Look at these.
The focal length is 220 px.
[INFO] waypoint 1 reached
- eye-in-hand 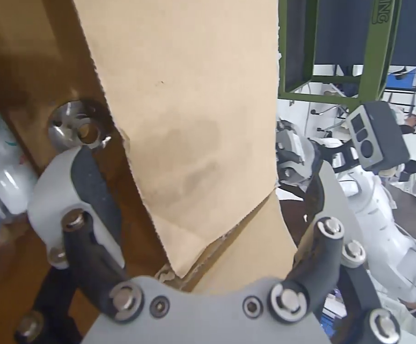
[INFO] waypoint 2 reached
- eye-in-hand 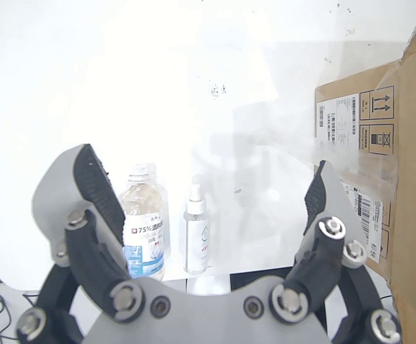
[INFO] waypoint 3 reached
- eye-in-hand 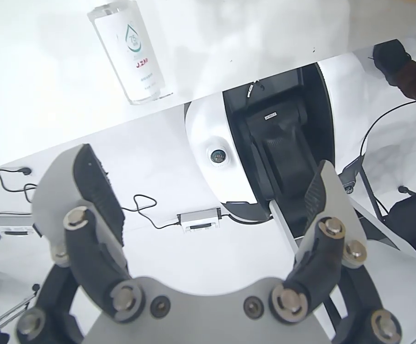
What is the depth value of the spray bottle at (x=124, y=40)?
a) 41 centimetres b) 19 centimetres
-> b
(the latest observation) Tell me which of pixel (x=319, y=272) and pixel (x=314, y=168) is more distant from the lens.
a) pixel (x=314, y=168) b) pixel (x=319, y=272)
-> a
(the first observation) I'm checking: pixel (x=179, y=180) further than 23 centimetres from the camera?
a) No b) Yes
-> a
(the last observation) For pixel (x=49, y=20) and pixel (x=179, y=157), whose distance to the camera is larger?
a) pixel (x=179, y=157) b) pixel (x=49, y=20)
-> a
